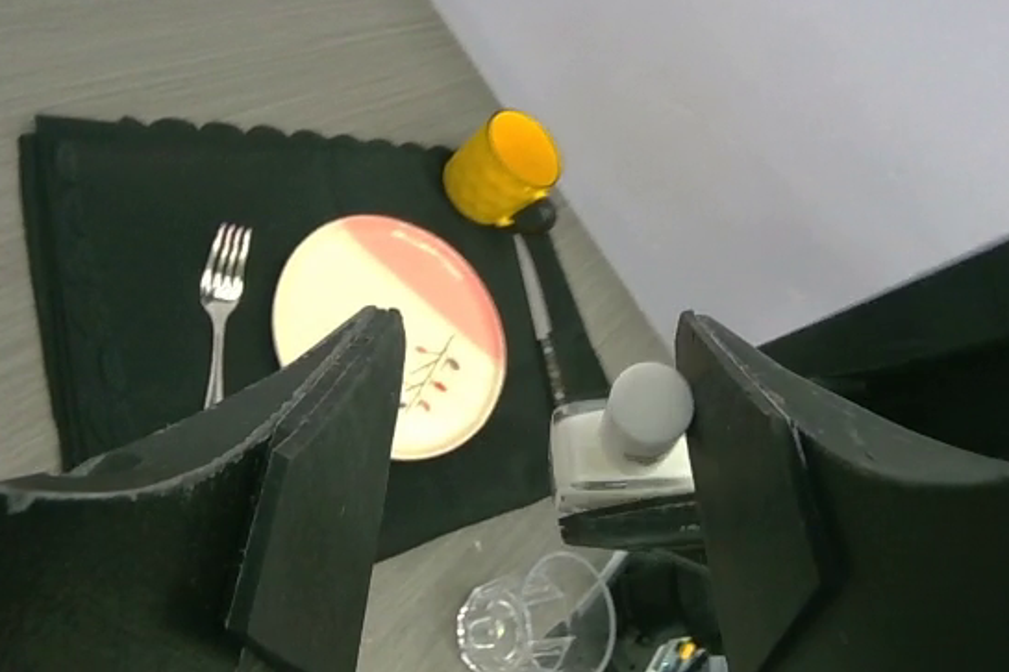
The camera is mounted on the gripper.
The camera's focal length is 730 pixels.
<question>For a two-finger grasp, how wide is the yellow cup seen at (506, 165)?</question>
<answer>Close to 11.6 cm.</answer>
